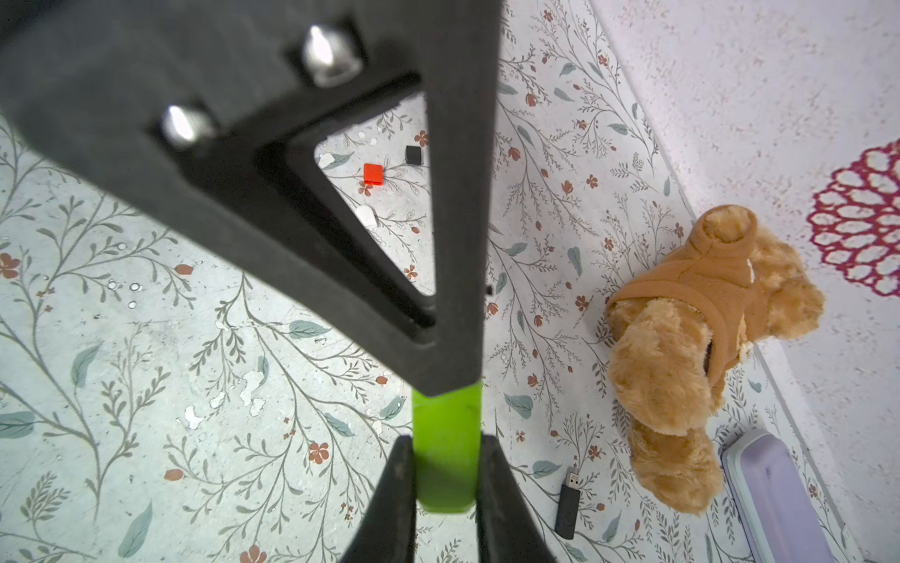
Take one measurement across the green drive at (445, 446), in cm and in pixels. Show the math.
Actual span ≈ 1.8 cm
Edges: (413, 446), (479, 446)
Apparent span = 479 - 413 = 66 px
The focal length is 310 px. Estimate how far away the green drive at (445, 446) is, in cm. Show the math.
Distance from the camera = focal length · actual span / apparent span = 310 · 1.8 / 66 = 8.5 cm
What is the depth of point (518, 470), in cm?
29.3
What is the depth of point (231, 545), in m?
0.22
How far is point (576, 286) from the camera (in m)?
0.35
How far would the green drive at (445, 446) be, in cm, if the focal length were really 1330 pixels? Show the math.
Distance from the camera = focal length · actual span / apparent span = 1330 · 1.8 / 66 = 36.3 cm
